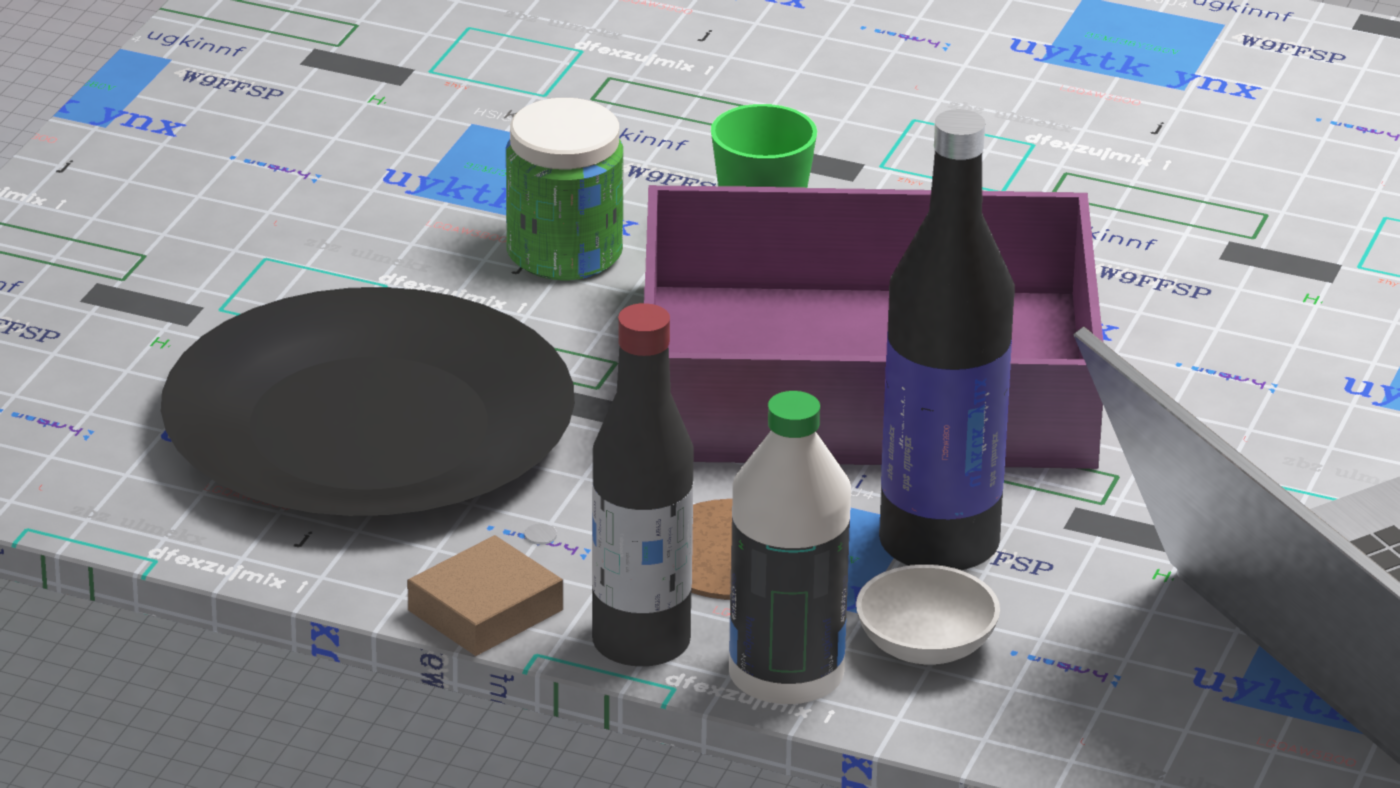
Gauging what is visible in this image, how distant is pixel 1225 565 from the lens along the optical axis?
9.805 feet

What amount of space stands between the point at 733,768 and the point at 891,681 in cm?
106.9

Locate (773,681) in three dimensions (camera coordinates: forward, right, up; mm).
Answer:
(2973, 44, -171)

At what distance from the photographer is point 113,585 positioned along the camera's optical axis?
3.093 meters

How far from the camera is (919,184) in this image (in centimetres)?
348.3

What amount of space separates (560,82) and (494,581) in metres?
0.651

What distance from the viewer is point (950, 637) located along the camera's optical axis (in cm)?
303.3

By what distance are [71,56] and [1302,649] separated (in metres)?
2.327

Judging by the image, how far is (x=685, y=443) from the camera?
2.947 meters

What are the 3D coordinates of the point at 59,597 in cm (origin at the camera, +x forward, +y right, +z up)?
(424.2, -54.4, -17.3)

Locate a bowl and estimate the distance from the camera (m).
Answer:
[927,613], 3.052 m

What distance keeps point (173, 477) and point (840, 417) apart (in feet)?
1.395

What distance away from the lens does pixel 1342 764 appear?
294.0cm

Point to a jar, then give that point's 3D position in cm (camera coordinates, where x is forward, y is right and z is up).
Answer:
[564,189], at (332.6, -9.0, 13.6)

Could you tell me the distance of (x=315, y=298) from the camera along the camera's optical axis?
10.855ft

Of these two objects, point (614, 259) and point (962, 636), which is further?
point (614, 259)

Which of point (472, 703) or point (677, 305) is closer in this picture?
point (677, 305)

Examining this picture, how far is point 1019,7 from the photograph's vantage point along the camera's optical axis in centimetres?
369.6
